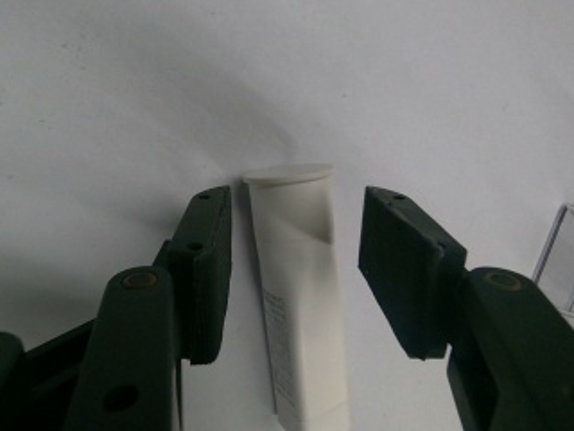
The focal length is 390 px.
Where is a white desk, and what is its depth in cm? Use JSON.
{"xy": [52, 108], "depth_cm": 10.0}
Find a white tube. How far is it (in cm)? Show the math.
Position in the image: (298, 297)
Edges: (263, 301), (340, 295)
Size in the image = sqrt((340 - 263)**2 + (301 - 295)**2) = 77 px
Actual size ~ 2.4 cm
Distance from the camera = focal length * actual size / size in the image = 390 * 2.4 / 77 = 12.2 cm
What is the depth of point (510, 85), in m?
0.181
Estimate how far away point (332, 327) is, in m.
0.122
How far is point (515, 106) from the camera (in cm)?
18.4
